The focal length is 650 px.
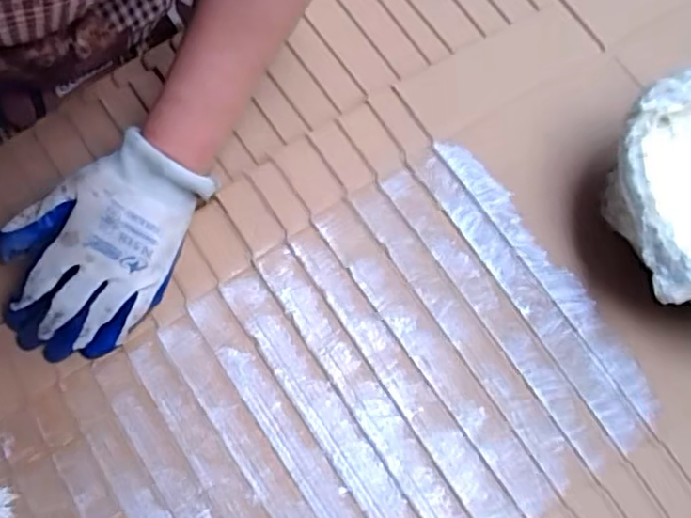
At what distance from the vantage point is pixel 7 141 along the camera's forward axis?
0.497 meters

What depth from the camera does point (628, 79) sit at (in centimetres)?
56.4

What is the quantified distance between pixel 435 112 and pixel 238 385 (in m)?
0.264

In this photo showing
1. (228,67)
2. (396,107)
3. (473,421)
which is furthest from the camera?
(396,107)

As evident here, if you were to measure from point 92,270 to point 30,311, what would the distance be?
58 mm

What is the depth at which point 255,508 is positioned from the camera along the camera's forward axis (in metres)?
0.423

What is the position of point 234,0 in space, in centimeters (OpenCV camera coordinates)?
(-7.1, -16.1, 39.7)

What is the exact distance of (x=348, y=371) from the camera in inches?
17.85

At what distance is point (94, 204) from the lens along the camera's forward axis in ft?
1.362

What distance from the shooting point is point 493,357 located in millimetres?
466

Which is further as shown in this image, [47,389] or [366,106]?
[366,106]

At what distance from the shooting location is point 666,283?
425 mm

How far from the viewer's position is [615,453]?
45.9 cm

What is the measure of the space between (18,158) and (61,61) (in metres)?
0.107

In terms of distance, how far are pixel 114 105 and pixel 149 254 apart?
0.544ft

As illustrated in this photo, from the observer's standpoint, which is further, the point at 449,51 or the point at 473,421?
the point at 449,51

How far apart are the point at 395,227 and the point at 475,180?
0.072 meters

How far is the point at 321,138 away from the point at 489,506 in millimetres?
289

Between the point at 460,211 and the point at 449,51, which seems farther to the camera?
the point at 449,51

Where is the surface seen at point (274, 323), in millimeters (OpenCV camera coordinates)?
(-52, 46, 459)

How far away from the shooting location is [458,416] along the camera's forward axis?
45.4 cm

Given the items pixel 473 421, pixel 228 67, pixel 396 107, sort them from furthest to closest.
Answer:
pixel 396 107 → pixel 473 421 → pixel 228 67

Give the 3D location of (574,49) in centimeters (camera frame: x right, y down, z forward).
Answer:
(18.8, -17.5, 56.9)
